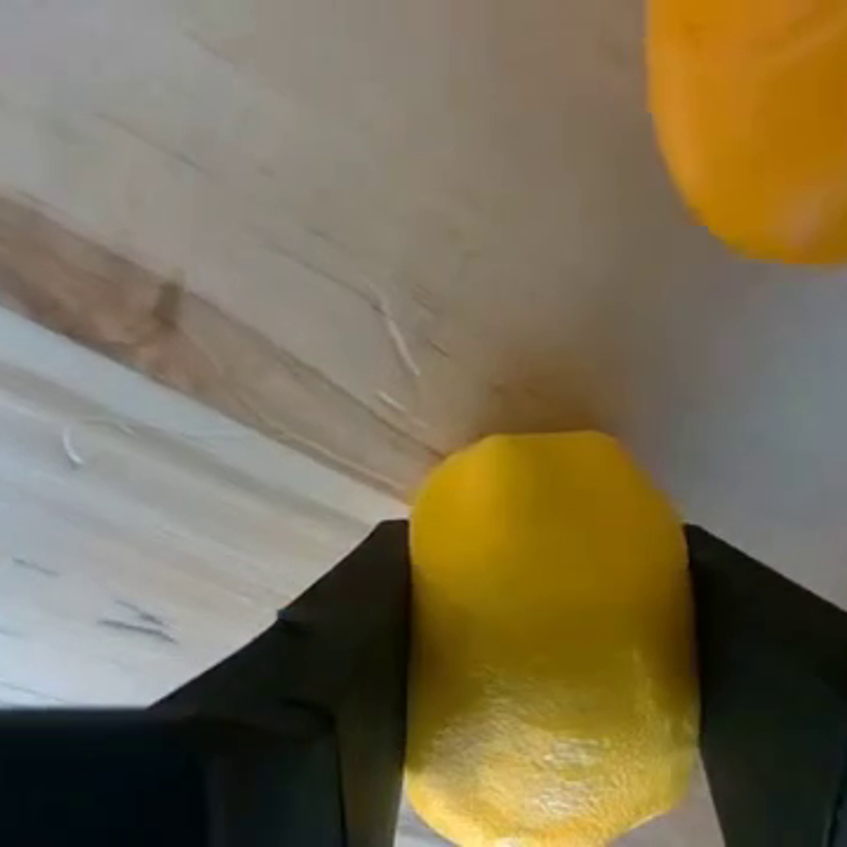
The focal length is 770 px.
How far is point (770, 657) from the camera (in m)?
0.07
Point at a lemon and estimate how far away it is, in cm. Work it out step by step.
Location: (554, 659)
Edge pixels: (412, 639), (692, 639)
Apparent size = 692 − 412 = 280 px
True size ≈ 3.3 cm
Depth = focal length × true size ÷ apparent size = 770 × 3.3 ÷ 280 = 9.1 cm
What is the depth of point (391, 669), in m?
0.08
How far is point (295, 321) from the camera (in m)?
0.11
